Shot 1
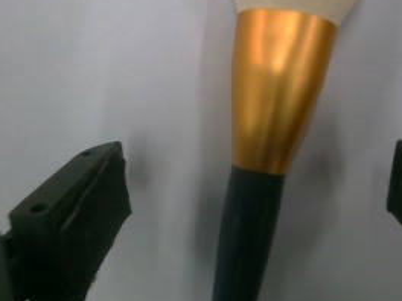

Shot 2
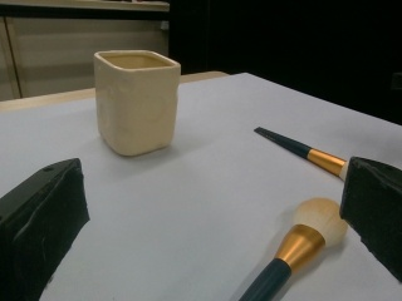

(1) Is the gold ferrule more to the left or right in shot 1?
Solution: Right
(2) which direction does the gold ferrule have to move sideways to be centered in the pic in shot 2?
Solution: Left
